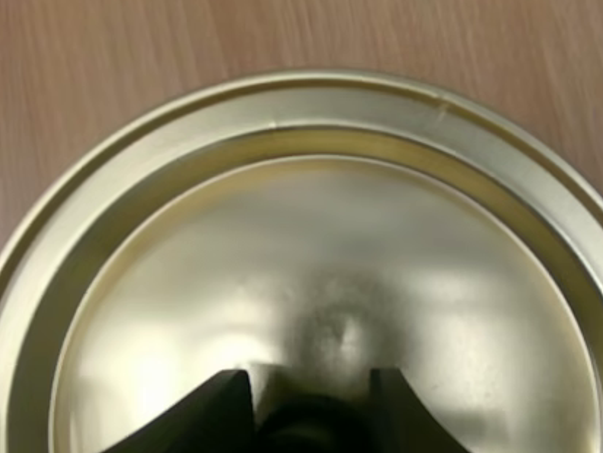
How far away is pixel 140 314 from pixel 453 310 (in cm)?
8.2

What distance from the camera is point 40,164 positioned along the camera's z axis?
0.771 feet

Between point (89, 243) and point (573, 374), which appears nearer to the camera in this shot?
point (573, 374)

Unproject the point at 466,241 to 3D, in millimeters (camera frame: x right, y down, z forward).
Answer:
(41, 4, 136)

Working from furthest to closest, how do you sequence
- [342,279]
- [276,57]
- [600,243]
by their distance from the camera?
[276,57]
[342,279]
[600,243]

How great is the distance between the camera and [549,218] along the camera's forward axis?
124 millimetres

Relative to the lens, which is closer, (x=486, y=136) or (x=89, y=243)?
(x=486, y=136)

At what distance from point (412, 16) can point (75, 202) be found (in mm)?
131

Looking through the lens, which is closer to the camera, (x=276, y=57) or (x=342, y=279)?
(x=342, y=279)

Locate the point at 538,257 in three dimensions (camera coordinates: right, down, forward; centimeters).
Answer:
(5.7, 0.8, 13.0)

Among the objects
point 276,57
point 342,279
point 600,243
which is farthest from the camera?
point 276,57

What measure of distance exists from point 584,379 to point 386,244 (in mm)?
58

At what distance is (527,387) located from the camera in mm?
133

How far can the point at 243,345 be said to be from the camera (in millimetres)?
145

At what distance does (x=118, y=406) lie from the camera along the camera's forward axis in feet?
0.51

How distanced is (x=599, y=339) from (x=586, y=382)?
12 mm

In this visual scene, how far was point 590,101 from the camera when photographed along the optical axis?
7.42 inches

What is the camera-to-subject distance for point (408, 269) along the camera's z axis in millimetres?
139

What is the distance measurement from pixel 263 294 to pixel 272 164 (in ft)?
0.11

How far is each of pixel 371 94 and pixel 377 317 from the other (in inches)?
2.12

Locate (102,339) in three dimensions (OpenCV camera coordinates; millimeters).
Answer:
(-53, 30, 158)

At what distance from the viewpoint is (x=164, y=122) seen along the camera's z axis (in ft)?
0.48

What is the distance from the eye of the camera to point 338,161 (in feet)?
0.47
